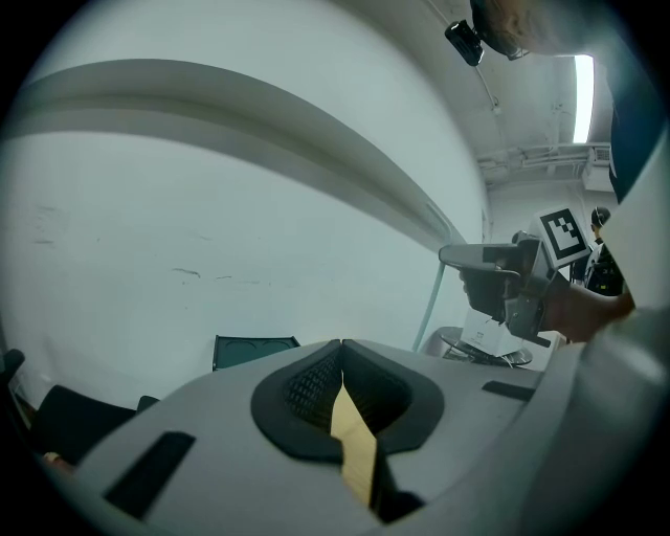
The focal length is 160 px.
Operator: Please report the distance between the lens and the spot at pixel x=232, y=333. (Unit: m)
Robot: 0.396m.
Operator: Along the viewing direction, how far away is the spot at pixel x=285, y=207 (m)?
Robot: 0.457m.
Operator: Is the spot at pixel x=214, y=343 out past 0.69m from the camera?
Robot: No.
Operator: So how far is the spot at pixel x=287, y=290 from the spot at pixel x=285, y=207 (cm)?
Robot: 26.0cm.
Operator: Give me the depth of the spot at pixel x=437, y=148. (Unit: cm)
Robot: 70.6cm.
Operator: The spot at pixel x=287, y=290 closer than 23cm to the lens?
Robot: No.
